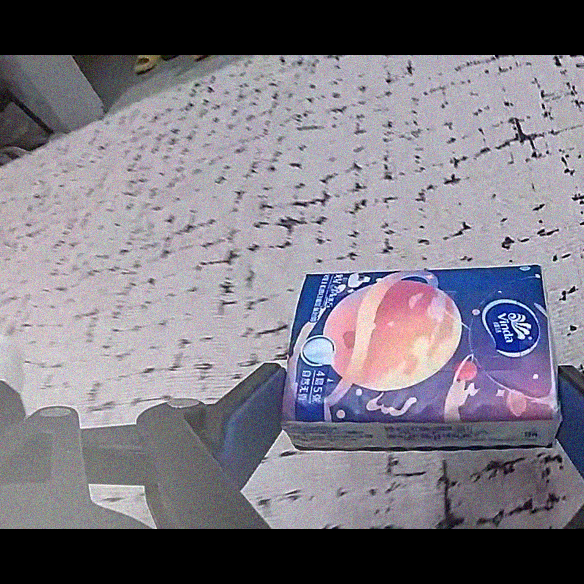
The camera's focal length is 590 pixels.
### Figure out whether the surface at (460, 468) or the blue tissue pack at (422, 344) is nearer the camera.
blue tissue pack at (422, 344)

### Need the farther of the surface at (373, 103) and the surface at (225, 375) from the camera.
surface at (373, 103)

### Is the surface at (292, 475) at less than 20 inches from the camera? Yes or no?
yes

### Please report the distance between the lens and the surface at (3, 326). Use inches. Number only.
18.2

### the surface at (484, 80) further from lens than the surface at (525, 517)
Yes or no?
yes

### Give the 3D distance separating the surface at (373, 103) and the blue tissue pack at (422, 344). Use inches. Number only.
12.4

